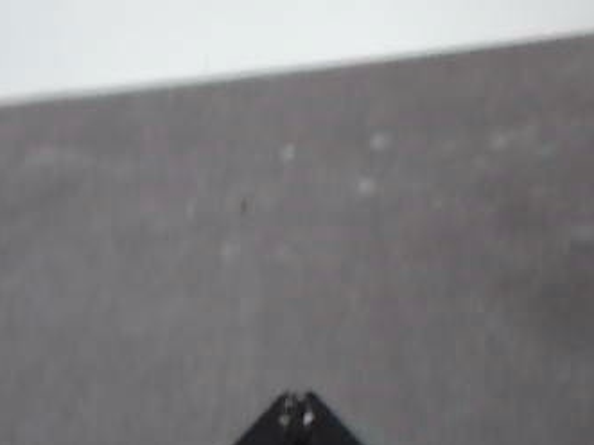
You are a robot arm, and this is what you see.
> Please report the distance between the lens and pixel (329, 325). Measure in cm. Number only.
37
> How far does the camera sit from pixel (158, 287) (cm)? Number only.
42
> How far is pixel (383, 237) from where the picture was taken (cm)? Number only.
44
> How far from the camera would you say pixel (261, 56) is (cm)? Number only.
74
